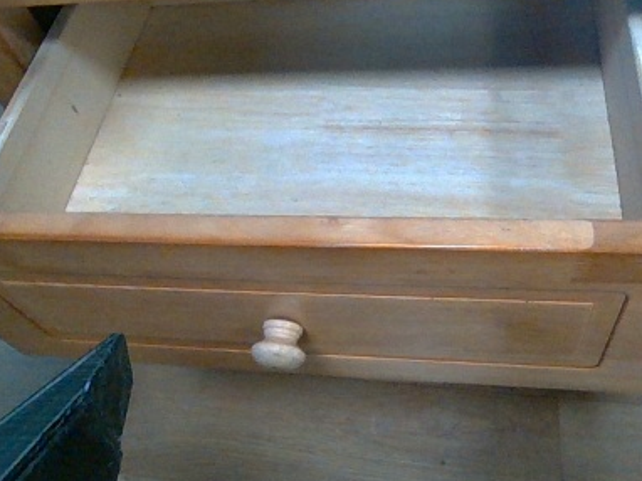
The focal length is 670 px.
Going straight from the drawer at [305, 234] to point [355, 333] covers 0.08 m.
Looking through the camera, the drawer at [305, 234] is about 0.25 m away.
Depth-wise, of point [447, 409] and point [27, 480], the nearer is point [27, 480].
The distance between the camera and point [355, 333] comes out to 0.31 m.
For point [189, 132] versus point [241, 264], closer to the camera is point [241, 264].
In the depth comparison of point [473, 253] and point [94, 280], the closer one is point [473, 253].
The straight-line distance between point [241, 264] and point [27, 480] is 0.19 m.
